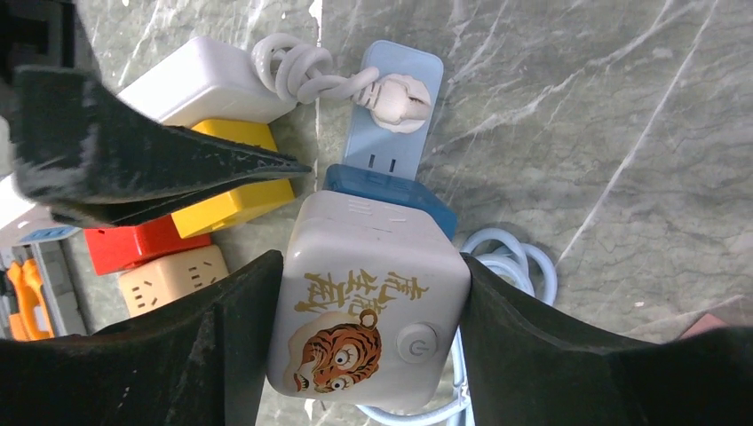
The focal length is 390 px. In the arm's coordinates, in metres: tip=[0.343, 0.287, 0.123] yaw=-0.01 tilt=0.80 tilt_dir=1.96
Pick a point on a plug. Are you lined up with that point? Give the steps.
Plug: pixel (181, 272)
Where the gripper would land if lowered straight down: (368, 259)
Offset right in the image ~ -0.181 m
Offset up in the image ~ -0.046 m
Image right, in the arm's axes = (cos(yaw), sin(yaw)) = (cos(-0.01), sin(-0.01)) = (1.000, -0.010)
Image up, in the arm's axes = (-sin(yaw), cos(yaw)) = (0.010, 1.000)
Move = offset right * image right + offset up * image up = -0.181 * (1.000, -0.010) + (-0.046) * (0.010, 1.000) = (-0.181, -0.044) m
Goal = tip + move = (0.343, 0.287) + (-0.181, -0.044) = (0.162, 0.243) m
Length of the move = sqrt((-0.181)**2 + (-0.044)**2) = 0.186 m
Lined up (within 0.02 m)? 0.186 >= 0.02, so no
